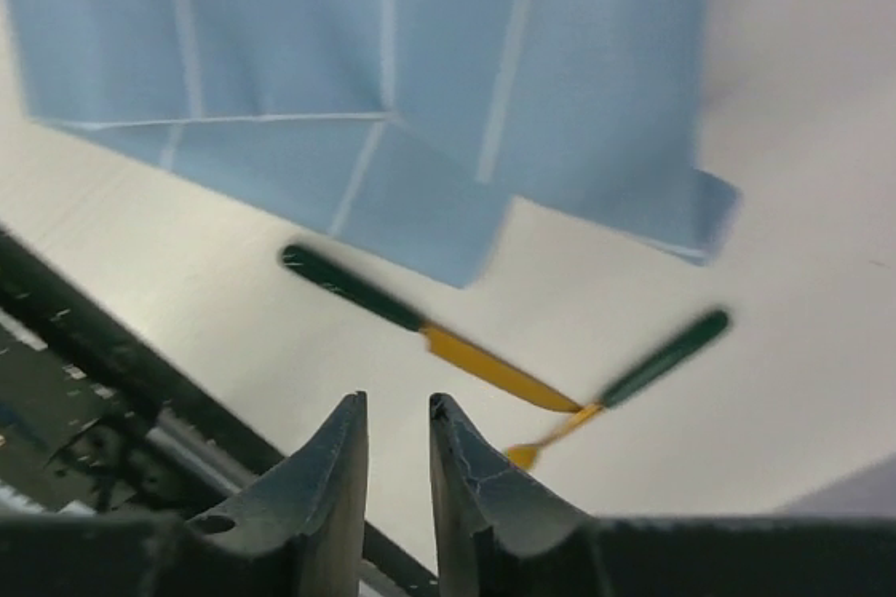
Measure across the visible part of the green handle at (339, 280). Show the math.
Real size ≈ 8.2 cm
Edges: (283, 250), (422, 324)
Apparent size = √((422 - 283)² + (324 - 250)²) = 157 px
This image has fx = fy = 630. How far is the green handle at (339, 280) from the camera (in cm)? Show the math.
Depth = focal length · real size / apparent size = 630 · 8.2 / 157 = 32.9 cm
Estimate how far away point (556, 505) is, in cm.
8.3
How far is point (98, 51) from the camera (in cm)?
26.3
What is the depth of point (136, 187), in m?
0.296
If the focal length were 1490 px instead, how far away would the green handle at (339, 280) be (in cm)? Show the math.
Depth = focal length · real size / apparent size = 1490 · 8.2 / 157 = 77.8 cm
